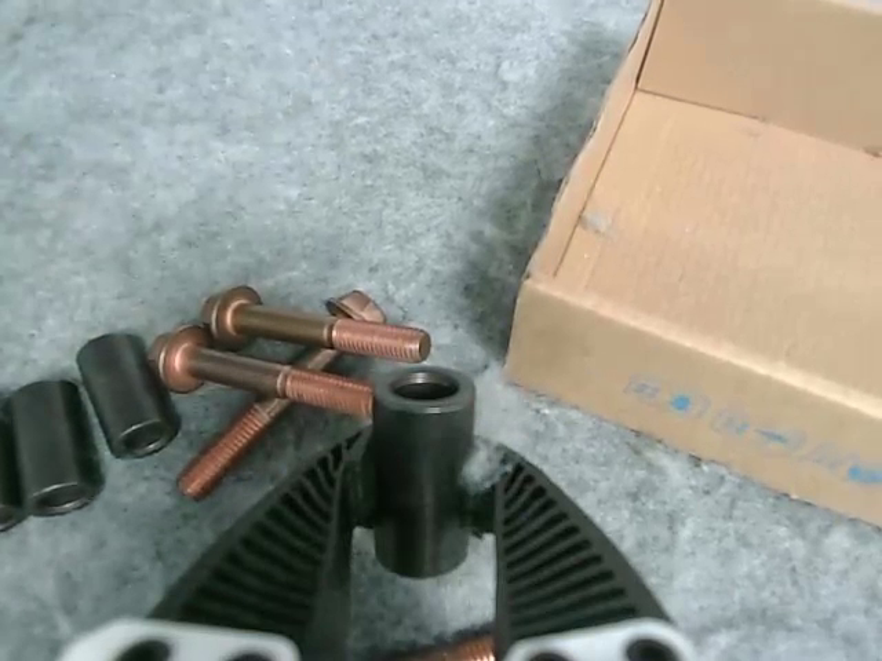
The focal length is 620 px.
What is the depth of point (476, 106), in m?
0.254
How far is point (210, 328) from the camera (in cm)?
18.7
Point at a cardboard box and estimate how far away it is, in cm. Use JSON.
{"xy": [744, 234], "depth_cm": 21.7}
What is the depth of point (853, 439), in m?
0.138
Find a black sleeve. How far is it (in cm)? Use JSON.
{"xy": [421, 463], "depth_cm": 11.4}
